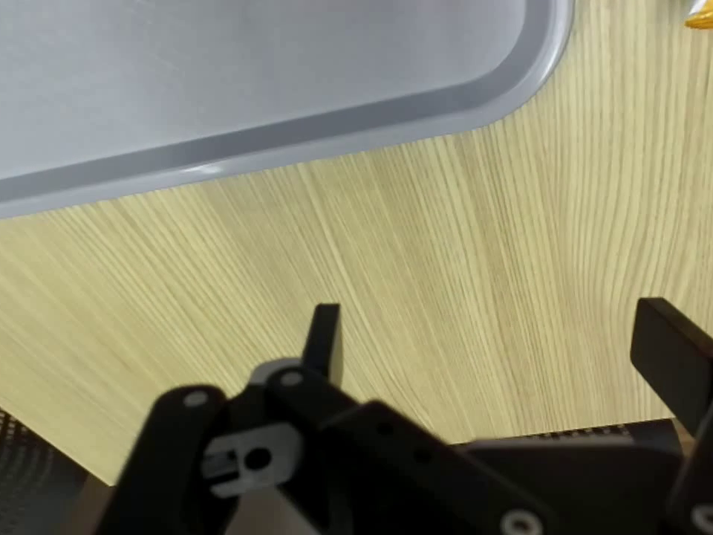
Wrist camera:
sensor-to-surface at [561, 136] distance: 30.8cm
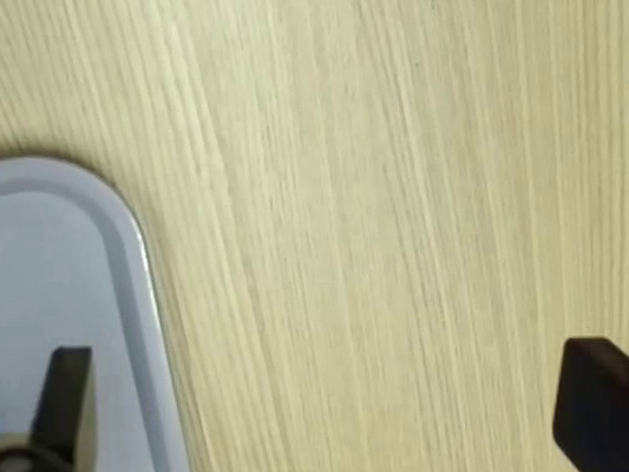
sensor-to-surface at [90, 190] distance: 40.3cm
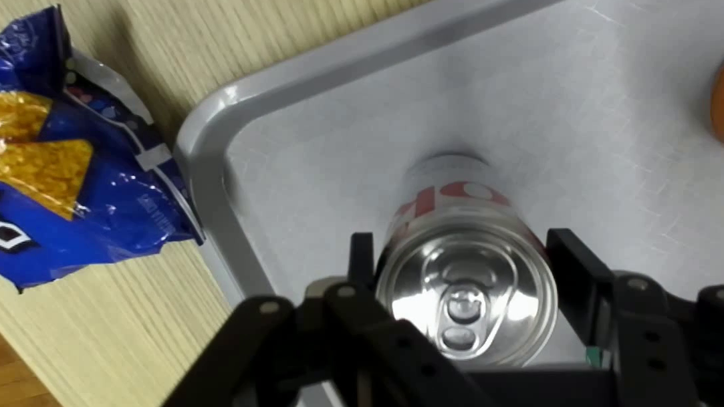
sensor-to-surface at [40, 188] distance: 20.7cm
